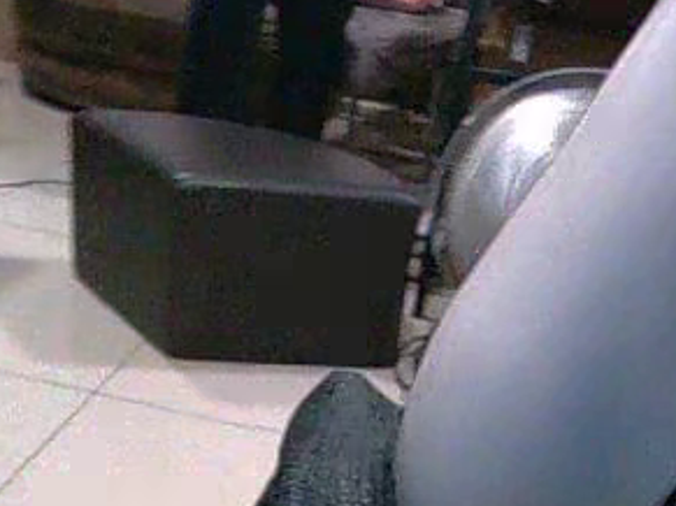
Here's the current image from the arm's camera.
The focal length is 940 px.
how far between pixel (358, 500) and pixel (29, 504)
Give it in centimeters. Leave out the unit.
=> 107.6
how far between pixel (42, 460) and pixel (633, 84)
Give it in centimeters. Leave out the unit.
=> 116.5
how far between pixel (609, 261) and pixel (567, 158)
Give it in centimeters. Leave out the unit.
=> 1.1
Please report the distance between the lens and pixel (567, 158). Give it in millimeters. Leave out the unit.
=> 72
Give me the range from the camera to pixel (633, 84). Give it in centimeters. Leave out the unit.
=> 6.9
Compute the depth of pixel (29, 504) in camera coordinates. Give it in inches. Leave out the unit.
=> 41.6
